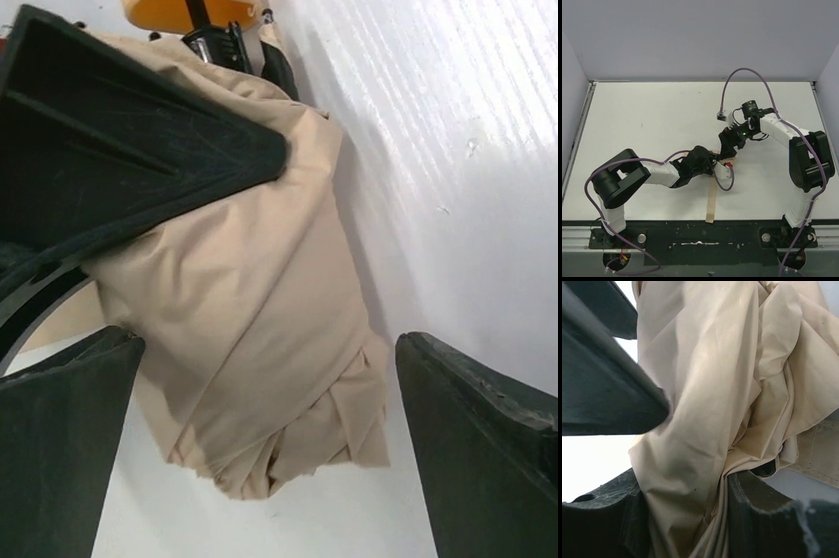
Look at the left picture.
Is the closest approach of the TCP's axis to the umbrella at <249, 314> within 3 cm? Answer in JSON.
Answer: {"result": true}
